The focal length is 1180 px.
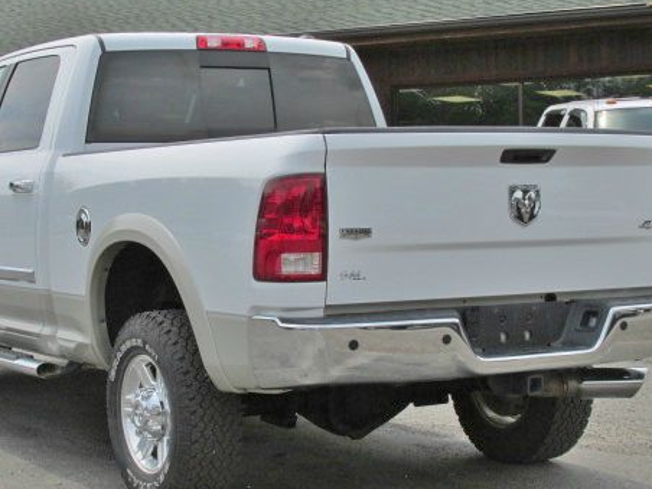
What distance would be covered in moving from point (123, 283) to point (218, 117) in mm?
1178

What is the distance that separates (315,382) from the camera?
14.0 feet

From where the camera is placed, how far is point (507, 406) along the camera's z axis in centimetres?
600

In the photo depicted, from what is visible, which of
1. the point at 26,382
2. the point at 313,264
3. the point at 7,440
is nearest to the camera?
the point at 313,264

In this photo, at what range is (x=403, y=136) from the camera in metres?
4.42

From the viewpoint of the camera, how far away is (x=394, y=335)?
4313 mm

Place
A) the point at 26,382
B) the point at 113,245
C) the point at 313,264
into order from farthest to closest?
the point at 26,382, the point at 113,245, the point at 313,264

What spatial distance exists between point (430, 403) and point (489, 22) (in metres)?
11.1

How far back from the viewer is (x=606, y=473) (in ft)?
19.1

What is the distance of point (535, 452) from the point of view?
5.87 meters

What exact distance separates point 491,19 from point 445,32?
0.73 meters

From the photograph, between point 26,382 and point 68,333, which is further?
point 26,382

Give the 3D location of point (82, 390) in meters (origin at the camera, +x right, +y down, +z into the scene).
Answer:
(-1.62, 0.97, 7.85)

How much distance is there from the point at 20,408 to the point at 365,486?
269 centimetres

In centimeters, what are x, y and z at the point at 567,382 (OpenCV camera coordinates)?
(100, 57, 495)

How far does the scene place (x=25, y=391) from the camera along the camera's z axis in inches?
308

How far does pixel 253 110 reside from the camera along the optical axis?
251 inches

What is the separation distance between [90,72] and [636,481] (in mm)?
3333

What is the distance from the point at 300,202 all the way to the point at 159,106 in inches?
80.7

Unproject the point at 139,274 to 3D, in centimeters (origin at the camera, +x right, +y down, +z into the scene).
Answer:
(-87, 14, 548)

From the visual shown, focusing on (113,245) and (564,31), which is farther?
(564,31)

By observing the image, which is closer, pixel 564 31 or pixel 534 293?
pixel 534 293

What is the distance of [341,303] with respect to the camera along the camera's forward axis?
432 cm
